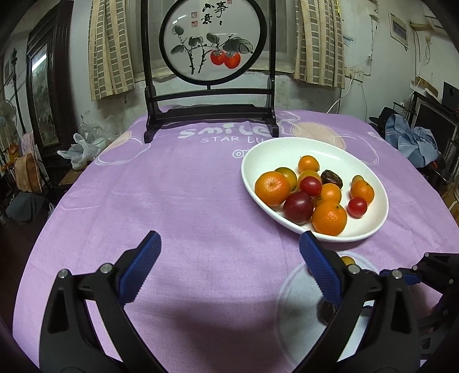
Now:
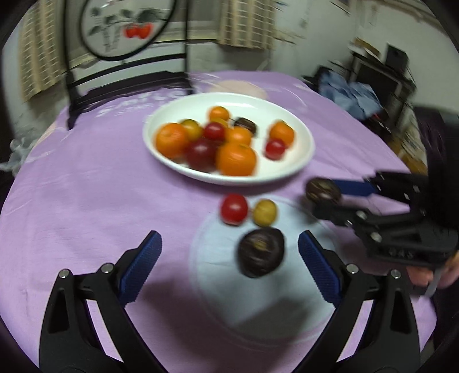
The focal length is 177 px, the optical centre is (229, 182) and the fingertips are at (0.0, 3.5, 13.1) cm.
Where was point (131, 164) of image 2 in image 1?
[223, 200]
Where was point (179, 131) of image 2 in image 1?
[281, 182]
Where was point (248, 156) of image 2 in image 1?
[341, 216]
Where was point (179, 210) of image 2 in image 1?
[272, 257]
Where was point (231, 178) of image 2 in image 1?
[324, 236]
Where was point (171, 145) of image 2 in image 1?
[273, 195]
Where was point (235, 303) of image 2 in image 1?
[305, 343]
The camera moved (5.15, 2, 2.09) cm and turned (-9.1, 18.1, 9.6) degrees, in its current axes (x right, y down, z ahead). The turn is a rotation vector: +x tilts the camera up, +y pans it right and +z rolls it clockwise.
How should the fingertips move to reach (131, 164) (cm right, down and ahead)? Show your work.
Same point in image 1: (223, 200)
Lens distortion: too large to triangulate
Depth ≈ 22.0 cm
Right of the camera ≈ -13.7 cm
Down from the camera ≈ -2.5 cm
From the fingertips = (right, down, depth) - fingertips = (-13.7, -2.5, 22.0) - (0.0, 3.5, 13.1) = (-13.7, -6.0, 8.9) cm
Between the fingers? no
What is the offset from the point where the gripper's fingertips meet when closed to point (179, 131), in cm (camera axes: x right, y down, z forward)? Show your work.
Same point in image 1: (281, 182)
Lens distortion: too large to triangulate
Depth ≈ 19.0 cm
Right of the camera ≈ -5.7 cm
Down from the camera ≈ -5.7 cm
From the fingertips = (right, down, depth) - fingertips = (-5.7, -5.7, 19.0) - (0.0, 3.5, 13.1) = (-5.7, -9.2, 5.9) cm
Between the fingers? no
